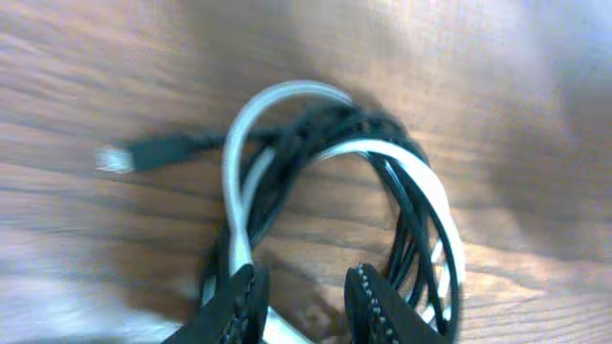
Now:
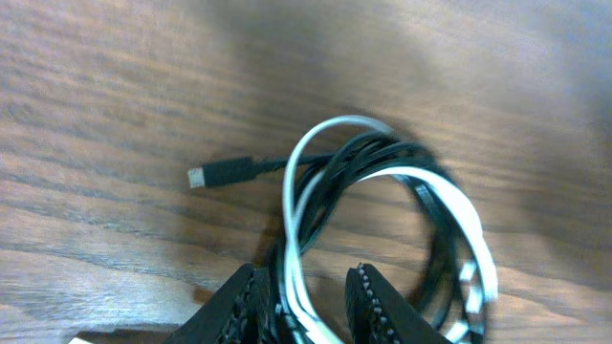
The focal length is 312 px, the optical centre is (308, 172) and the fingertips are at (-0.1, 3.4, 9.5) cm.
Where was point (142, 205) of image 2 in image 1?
[53, 196]
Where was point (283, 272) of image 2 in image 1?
[229, 266]
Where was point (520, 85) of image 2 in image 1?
[491, 53]
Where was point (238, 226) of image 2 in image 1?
[175, 216]
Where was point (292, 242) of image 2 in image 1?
[239, 234]
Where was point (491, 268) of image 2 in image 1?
[459, 247]
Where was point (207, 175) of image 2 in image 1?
[136, 157]
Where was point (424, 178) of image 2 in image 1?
[391, 154]
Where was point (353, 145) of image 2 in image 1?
[308, 118]
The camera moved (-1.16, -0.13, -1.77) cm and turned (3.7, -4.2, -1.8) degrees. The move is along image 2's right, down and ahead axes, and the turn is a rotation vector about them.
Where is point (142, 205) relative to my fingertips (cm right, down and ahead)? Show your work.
Same point in image 1: (53, 196)
Lens distortion: small
Without the rotation = (53, 196) rotated by (-3.7, 4.2, 1.8) degrees = (87, 207)
Disparity in x = 87 - 142 = -55 px
Pixels from centre = 87 - 308 = -221 px
Depth = (focal length · move right - pixels from centre · move ahead) / disparity = (312 · (-1.16) - (-221) · (-1.77)) / (-55) = (-361.92 - 391.17) / (-55) = -753.09 / (-55) = 13.7 cm
Right of the camera = (x - centre x) · depth / focal length = (142 - 308) · 13.7 / 312 = -7.3 cm
Down from the camera = (y - centre y) · depth / focal length = (205 - 172) · 13.7 / 312 = 1.4 cm
Offset = (right, down, depth) - fingertips = (-7.3, 1.4, 13.7) - (-0.1, 3.4, 9.5) = (-7.2, -2.0, 4.2) cm
Between the fingers? no
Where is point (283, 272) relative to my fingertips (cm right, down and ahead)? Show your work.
Same point in image 1: (229, 266)
Lens distortion: small
Without the rotation = (229, 266) rotated by (-3.7, 4.2, 1.8) degrees = (248, 285)
Disparity in x = 248 - 283 = -35 px
Pixels from centre = 248 - 308 = -60 px
Depth = (focal length · move right - pixels from centre · move ahead) / disparity = (312 · (-1.16) - (-60) · (-1.77)) / (-35) = (-361.92 - 106.2) / (-35) = -468.12 / (-35) = 13.4 cm
Right of the camera = (x - centre x) · depth / focal length = (283 - 308) · 13.4 / 312 = -1.1 cm
Down from the camera = (y - centre y) · depth / focal length = (272 - 172) · 13.4 / 312 = 4.3 cm
Offset = (right, down, depth) - fingertips = (-1.1, 4.3, 13.4) - (-0.1, 3.4, 9.5) = (-1.0, 0.9, 3.9) cm
Between the fingers? no
